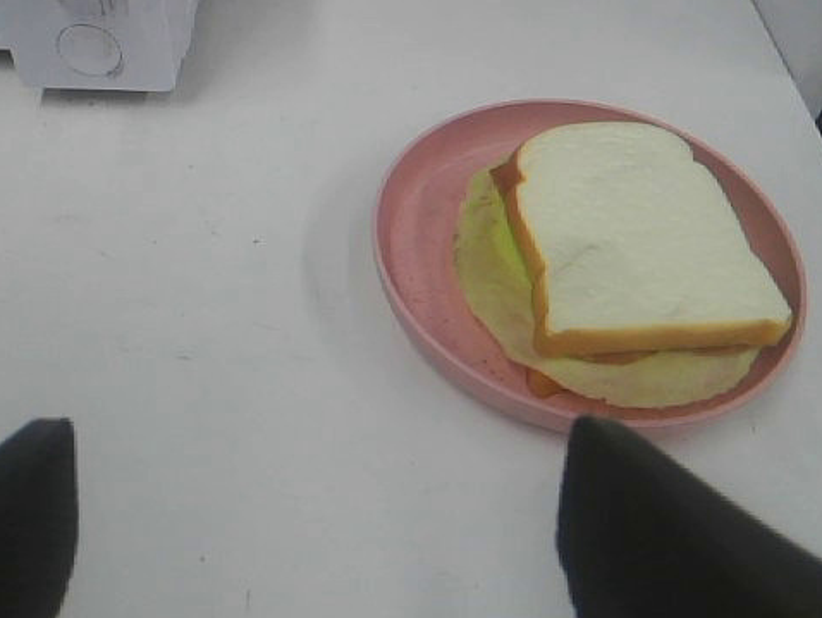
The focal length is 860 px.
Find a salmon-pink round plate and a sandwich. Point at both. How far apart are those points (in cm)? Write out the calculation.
Salmon-pink round plate: pixel (422, 193), depth ≈ 47.2 cm
Sandwich: pixel (609, 271), depth ≈ 38.8 cm
Offset across the image ≈ 8.5 cm
Depth offset = 47.2 - 38.8 = 8.4 cm
Straight-line distance = √(offset across the image² + depth offset²) = √(8.5² + 8.4²) = 12.0 cm
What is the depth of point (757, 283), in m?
0.385
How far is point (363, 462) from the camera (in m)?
0.383
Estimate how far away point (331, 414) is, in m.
0.398
